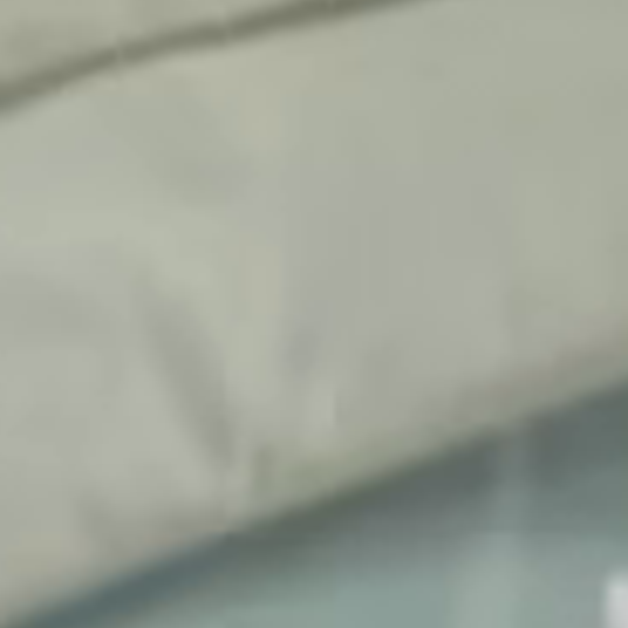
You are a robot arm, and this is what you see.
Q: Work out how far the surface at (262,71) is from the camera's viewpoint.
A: around 32.2 centimetres
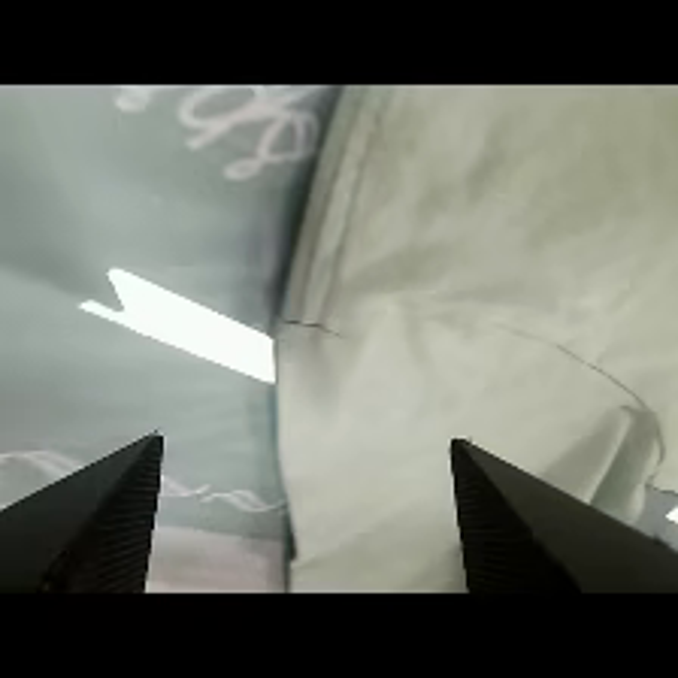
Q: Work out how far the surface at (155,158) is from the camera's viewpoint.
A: around 16.1 centimetres
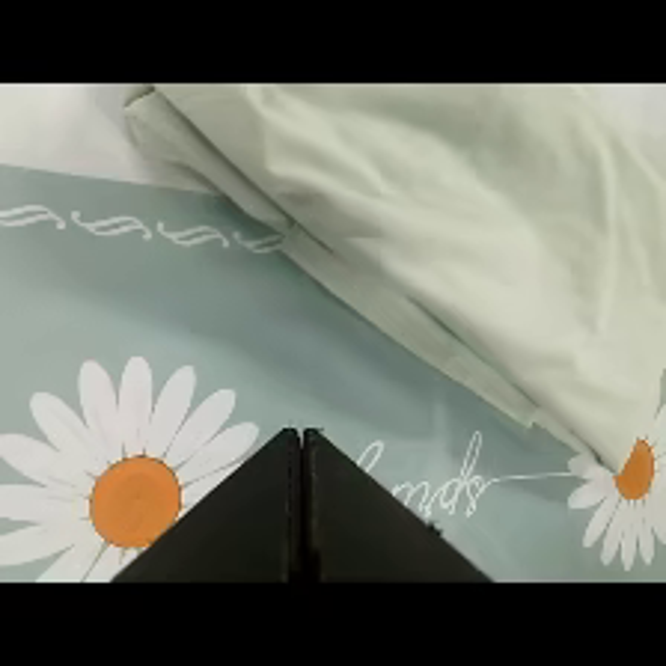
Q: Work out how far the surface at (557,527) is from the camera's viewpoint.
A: around 40.8 centimetres
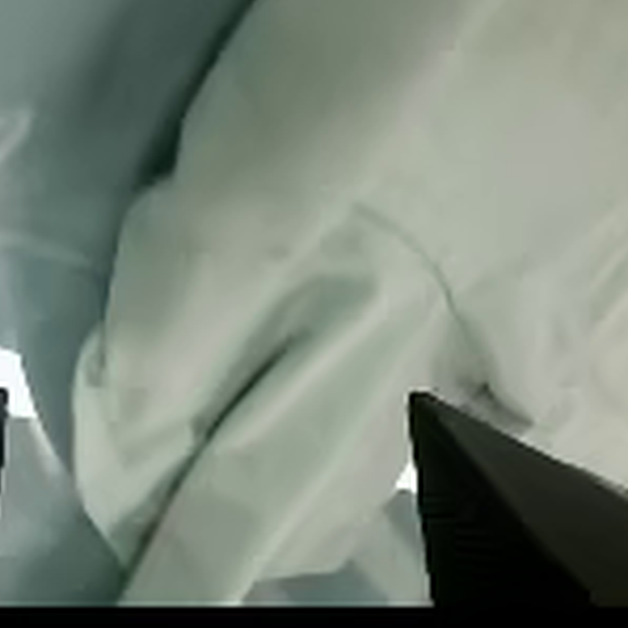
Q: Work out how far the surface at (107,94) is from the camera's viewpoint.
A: around 19.9 centimetres
